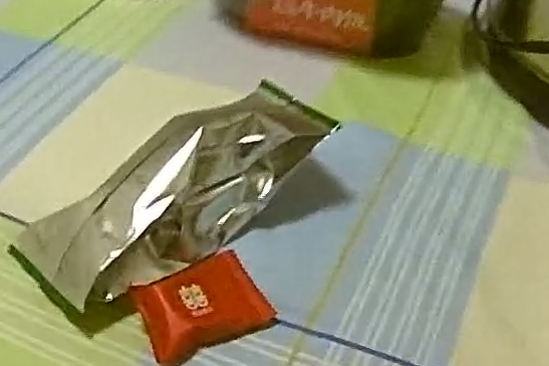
In a NumPy image array indexed as img[row, col] with row 0 at the top, is the row index of the foil pouch at (192, 187) larger than that of the small red candy packet at (209, 301)?

no

If a scanner read this picture from top to bottom, which of the small red candy packet at (209, 301) or the foil pouch at (192, 187) would get scanned first?

the foil pouch

To slip past the foil pouch at (192, 187) without contact, should the gripper travel along the left or right part of the frame?

right

